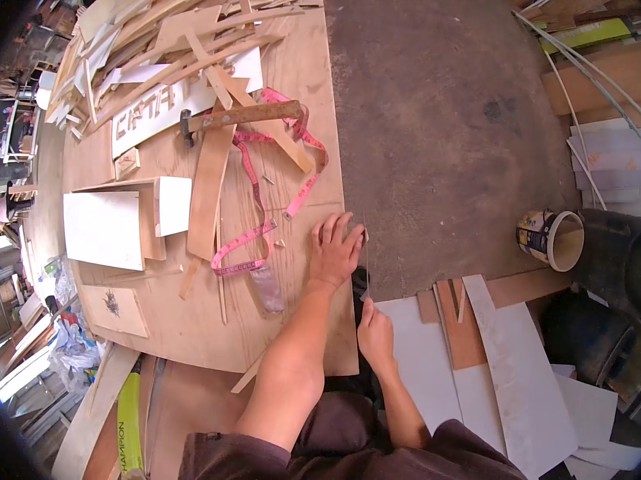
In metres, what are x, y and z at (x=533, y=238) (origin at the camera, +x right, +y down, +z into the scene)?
(1.145, 0.002, 0.956)

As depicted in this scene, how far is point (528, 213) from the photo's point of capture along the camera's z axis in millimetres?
1052

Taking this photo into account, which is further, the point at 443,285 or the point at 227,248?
the point at 443,285

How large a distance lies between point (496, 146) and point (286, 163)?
1299 mm

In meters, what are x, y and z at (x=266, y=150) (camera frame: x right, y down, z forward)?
(-0.119, -0.189, 0.493)

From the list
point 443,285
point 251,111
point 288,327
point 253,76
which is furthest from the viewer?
point 443,285

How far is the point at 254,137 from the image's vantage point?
0.487 meters

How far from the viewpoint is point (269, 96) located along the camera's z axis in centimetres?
45.4

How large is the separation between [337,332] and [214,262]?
32.2 cm

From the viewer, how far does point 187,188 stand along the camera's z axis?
1.657ft

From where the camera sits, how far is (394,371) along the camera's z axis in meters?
0.394

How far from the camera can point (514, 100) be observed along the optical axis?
99.7 centimetres

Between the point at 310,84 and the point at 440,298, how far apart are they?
1.184 m

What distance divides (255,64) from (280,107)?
19.0 cm

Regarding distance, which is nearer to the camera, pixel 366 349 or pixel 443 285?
pixel 366 349

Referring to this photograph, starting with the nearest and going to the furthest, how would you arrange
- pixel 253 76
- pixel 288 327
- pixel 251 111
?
1. pixel 288 327
2. pixel 251 111
3. pixel 253 76

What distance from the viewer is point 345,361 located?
1.804 feet

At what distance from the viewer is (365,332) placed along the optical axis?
0.433m

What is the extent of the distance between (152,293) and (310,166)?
574 millimetres

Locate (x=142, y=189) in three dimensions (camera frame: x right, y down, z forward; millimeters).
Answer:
(-439, -117, 475)

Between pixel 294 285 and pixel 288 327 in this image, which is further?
pixel 294 285

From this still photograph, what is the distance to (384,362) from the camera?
396 mm

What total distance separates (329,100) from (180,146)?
0.376 metres
